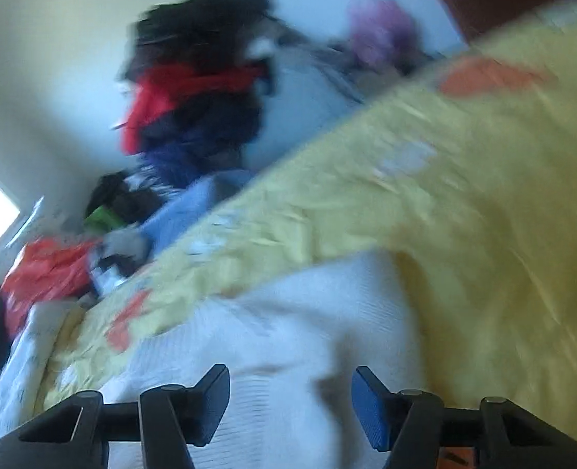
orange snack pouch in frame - No.
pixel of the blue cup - Not found.
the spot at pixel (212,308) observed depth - 37 cm.
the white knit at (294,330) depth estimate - 25 cm.
